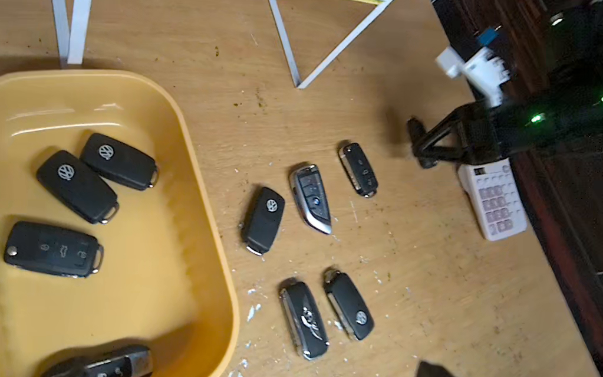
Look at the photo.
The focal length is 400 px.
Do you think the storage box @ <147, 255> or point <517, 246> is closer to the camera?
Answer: The storage box @ <147, 255> is nearer the lens.
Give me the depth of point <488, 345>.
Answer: The depth is 58.6 cm.
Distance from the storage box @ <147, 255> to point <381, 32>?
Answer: It comes to 55.7 cm.
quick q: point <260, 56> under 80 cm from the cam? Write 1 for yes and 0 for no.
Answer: 1
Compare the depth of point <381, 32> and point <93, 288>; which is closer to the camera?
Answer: Point <93, 288>, by the look of it.
